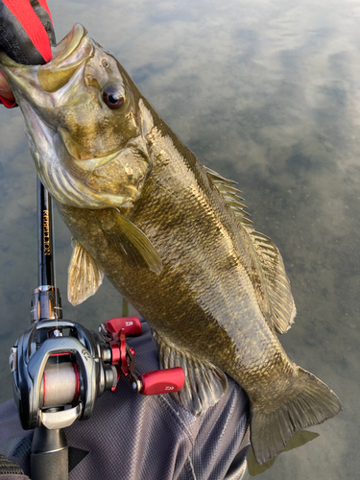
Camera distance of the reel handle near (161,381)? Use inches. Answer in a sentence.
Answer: The reel handle near (161,381) has a depth from the camera of 13.1 inches.
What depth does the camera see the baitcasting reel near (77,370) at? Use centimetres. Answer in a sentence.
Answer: Measured from the camera, the baitcasting reel near (77,370) is 28.8 centimetres away.
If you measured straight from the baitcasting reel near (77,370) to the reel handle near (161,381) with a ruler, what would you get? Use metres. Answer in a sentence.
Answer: A string stretched from the baitcasting reel near (77,370) to the reel handle near (161,381) would measure 0.067 metres.
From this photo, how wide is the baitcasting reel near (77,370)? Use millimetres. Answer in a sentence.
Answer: The baitcasting reel near (77,370) measures 96 millimetres across.
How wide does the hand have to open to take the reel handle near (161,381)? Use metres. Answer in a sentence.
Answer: A grasp on the reel handle near (161,381) requires a jaw opening of about 0.016 metres.
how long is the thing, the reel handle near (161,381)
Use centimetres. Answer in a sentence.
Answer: A ruler laid along the reel handle near (161,381) would read about 3.5 centimetres.
